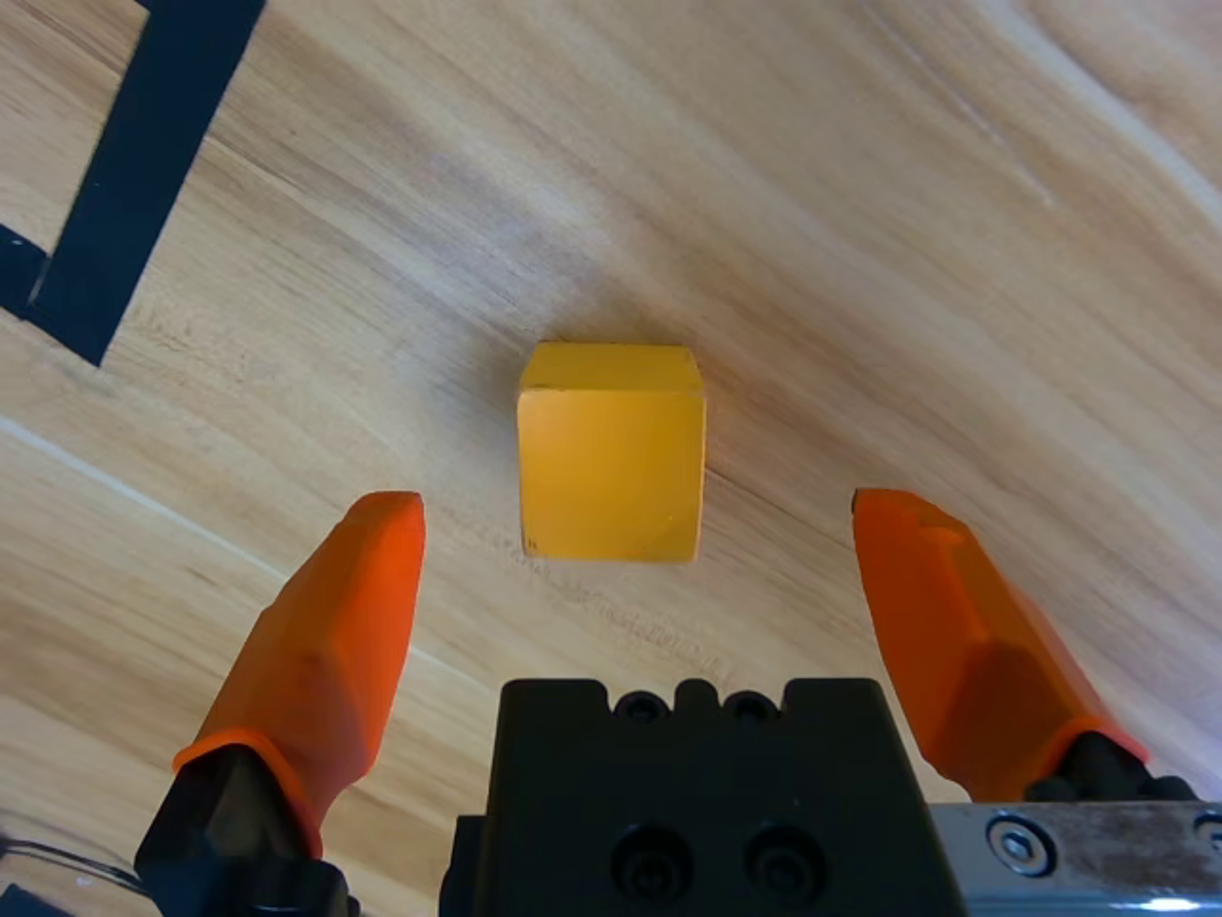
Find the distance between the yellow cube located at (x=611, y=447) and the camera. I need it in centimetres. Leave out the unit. 15.4
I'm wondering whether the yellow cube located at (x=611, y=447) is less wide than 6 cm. yes
